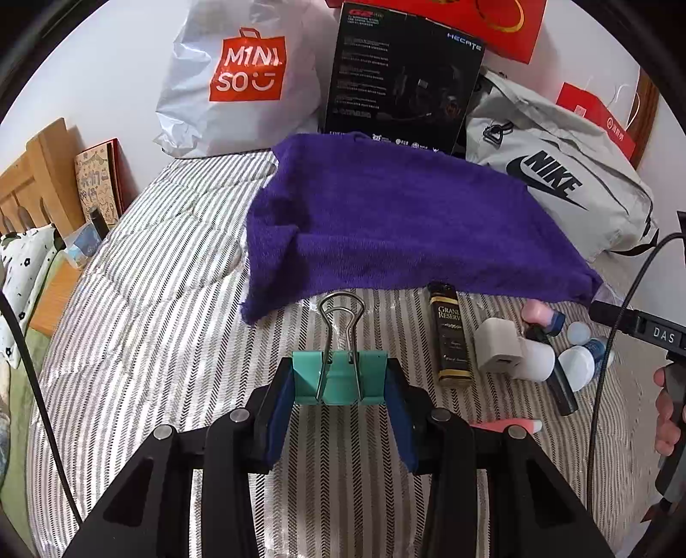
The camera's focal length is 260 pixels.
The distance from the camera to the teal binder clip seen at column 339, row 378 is 11.0 centimetres.
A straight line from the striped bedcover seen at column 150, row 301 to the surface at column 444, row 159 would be 36.1 centimetres long.
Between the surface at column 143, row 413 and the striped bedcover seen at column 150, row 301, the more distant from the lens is the striped bedcover seen at column 150, row 301.
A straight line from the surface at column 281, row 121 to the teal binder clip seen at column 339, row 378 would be 31.7 centimetres long.
